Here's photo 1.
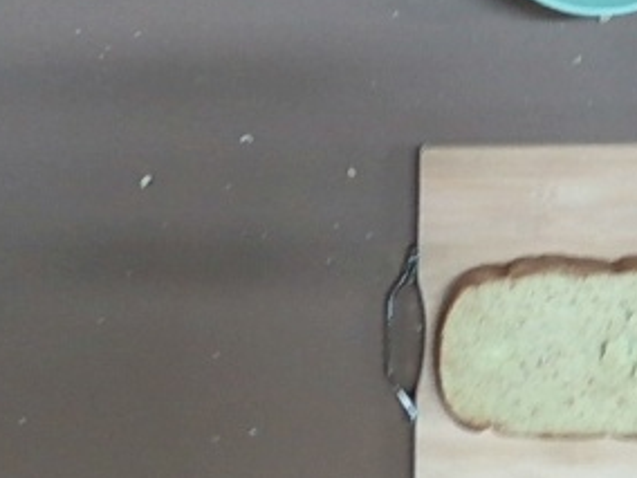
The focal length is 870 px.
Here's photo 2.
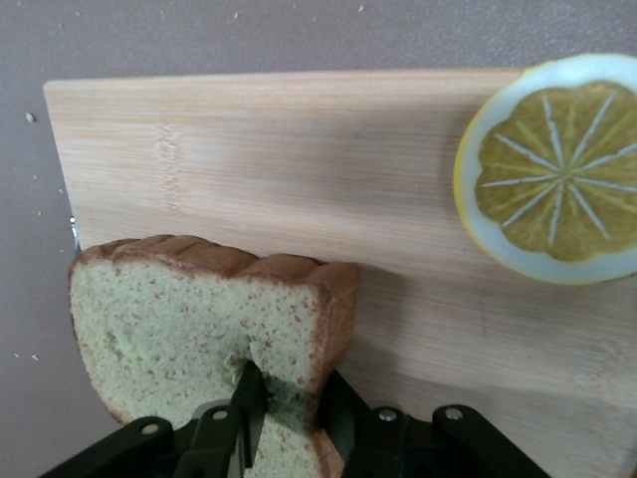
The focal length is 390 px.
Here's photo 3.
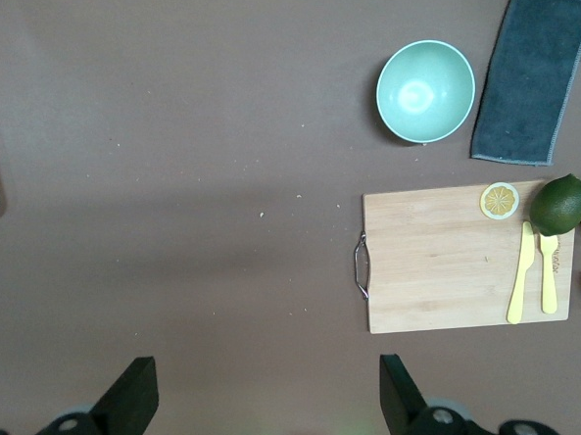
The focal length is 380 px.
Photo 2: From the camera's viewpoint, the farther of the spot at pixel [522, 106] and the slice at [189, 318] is the slice at [189, 318].
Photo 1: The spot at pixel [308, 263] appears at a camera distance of 20.8 in.
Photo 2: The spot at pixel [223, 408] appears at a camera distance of 4.7 in.
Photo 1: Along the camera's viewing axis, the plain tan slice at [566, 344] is 20.1 in out.
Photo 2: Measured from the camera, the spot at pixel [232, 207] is 5.9 in away.
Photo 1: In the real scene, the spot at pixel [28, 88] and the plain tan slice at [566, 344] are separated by 13.8 in, point to point.
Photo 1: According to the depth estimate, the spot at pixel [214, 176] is 20.3 in from the camera.
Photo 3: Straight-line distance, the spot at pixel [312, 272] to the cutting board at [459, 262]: 9.3 in.
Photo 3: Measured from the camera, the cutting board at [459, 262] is 23.7 in away.
